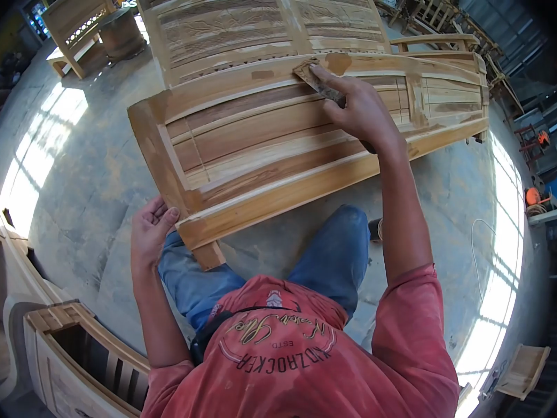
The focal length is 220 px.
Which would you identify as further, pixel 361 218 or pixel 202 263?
pixel 361 218

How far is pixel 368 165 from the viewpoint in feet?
1.28

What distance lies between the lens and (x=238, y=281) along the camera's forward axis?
560 mm

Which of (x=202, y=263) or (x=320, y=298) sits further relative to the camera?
(x=320, y=298)

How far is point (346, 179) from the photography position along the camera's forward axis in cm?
39.0

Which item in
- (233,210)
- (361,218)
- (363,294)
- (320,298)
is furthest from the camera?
(363,294)

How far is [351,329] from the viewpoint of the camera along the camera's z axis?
0.82 meters

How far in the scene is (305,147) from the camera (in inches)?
13.84

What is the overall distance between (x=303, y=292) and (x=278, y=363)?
27.6 centimetres

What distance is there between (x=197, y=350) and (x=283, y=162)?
1.506 feet

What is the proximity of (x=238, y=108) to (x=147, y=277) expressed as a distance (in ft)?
0.99

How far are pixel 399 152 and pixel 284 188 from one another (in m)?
0.19

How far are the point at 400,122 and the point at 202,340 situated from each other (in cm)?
66.5

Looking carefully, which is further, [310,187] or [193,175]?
[310,187]

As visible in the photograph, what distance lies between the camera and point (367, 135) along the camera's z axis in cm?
25.1

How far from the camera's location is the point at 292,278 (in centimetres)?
55.4

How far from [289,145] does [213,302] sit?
1.332 feet

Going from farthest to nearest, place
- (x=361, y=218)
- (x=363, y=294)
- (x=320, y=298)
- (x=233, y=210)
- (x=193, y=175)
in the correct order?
(x=363, y=294)
(x=361, y=218)
(x=320, y=298)
(x=233, y=210)
(x=193, y=175)

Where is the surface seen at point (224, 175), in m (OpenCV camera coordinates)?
(-0.084, -0.052, 0.325)

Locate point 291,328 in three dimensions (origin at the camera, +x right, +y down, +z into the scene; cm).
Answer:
(2.4, 20.1, 32.2)

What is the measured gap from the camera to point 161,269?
51.2cm

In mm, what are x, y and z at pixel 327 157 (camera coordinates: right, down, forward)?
(89, -95, 382)

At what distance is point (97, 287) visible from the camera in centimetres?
71.3
